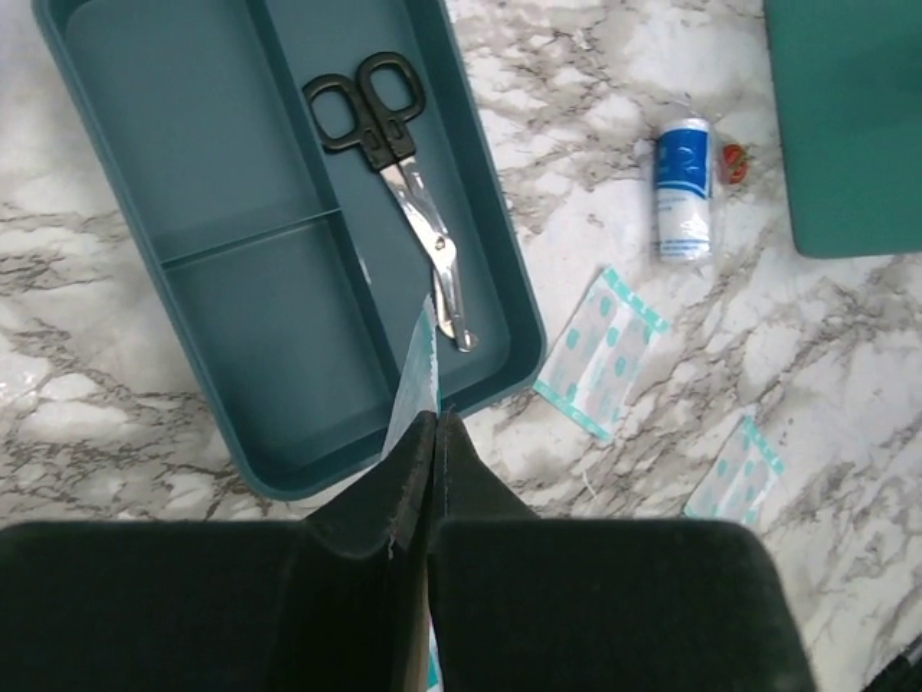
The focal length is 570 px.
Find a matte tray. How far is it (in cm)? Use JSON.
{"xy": [290, 267], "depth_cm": 25.4}
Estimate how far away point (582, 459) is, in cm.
33.9
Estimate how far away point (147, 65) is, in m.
0.223
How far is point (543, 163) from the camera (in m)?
0.316
